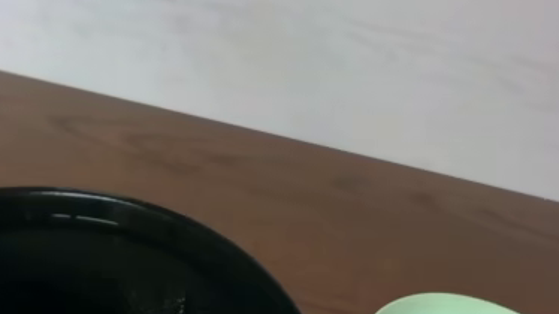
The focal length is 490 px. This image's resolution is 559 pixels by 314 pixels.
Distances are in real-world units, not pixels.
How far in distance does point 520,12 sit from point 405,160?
202mm

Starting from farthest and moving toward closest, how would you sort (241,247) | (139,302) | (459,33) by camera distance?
1. (459,33)
2. (241,247)
3. (139,302)

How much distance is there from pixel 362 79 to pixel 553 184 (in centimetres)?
26.8

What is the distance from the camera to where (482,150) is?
1.968 ft

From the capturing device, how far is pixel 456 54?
561 millimetres

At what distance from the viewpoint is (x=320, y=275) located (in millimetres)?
388

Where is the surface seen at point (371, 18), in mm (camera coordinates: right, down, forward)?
(101, -153, 557)

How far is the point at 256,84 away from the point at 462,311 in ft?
1.218

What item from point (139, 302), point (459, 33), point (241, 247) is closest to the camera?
point (139, 302)

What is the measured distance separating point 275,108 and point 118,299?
13.83 inches

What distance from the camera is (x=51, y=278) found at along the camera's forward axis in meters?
0.317

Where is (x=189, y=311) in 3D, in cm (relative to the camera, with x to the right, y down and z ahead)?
(-6.1, 10.4, 31.6)

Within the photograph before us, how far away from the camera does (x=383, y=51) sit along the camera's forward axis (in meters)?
0.569

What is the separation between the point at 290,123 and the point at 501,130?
249 mm

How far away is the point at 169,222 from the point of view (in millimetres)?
381

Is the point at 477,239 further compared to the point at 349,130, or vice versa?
the point at 349,130

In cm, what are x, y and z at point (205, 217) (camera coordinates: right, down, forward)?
(-6.6, 5.4, 42.7)

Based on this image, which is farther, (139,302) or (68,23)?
(68,23)

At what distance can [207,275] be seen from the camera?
1.140 ft

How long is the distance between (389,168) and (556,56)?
214 mm

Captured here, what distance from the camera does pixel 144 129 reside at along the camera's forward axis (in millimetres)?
564

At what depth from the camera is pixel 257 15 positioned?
571 mm
